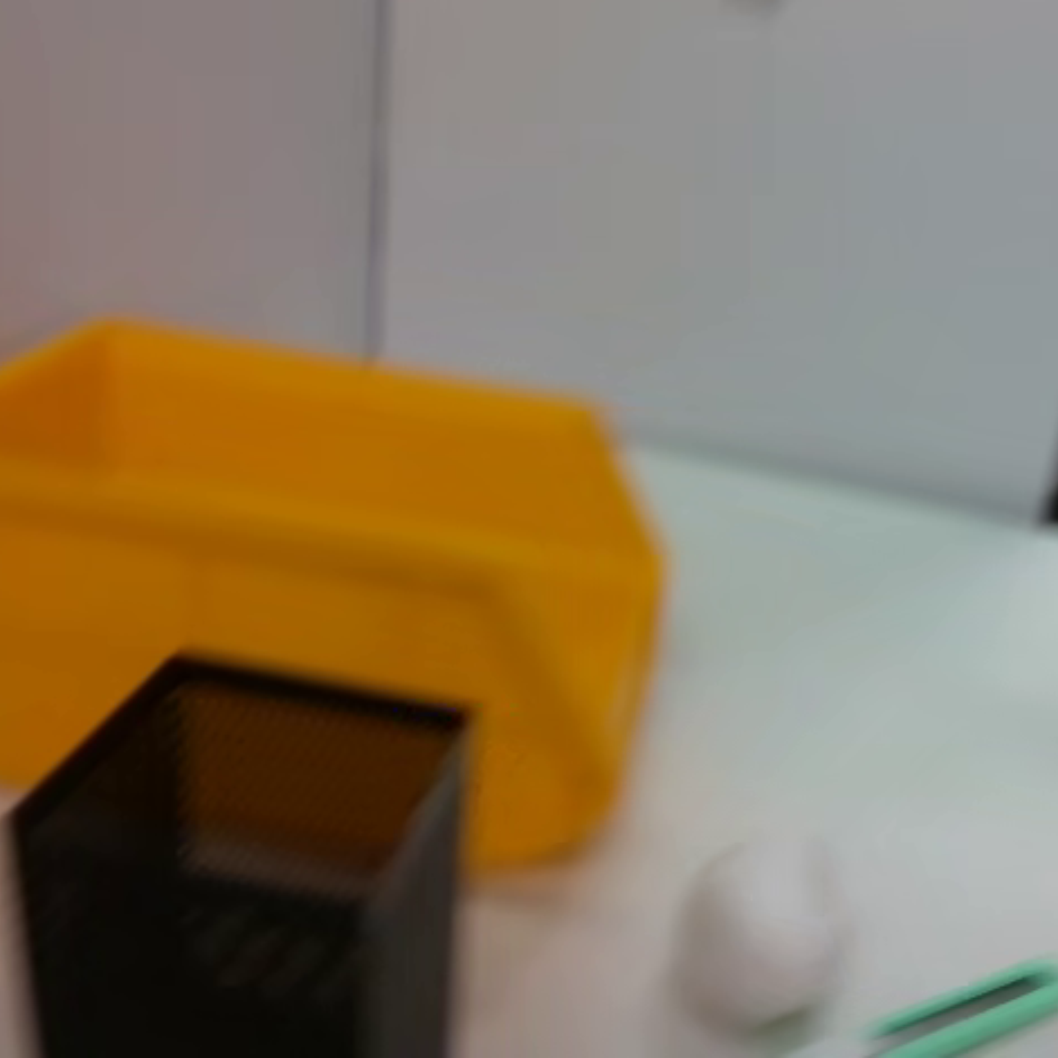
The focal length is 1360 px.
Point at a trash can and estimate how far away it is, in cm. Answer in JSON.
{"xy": [302, 562], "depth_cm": 37.1}
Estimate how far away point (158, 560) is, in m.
0.379
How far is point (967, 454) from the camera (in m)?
0.775
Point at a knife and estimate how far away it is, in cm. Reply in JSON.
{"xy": [976, 1009], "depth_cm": 39.9}
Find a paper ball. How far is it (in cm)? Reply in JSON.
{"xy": [762, 935], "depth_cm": 38.5}
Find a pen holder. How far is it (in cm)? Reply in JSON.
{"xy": [241, 879], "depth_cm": 25.2}
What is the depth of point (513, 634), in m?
0.367
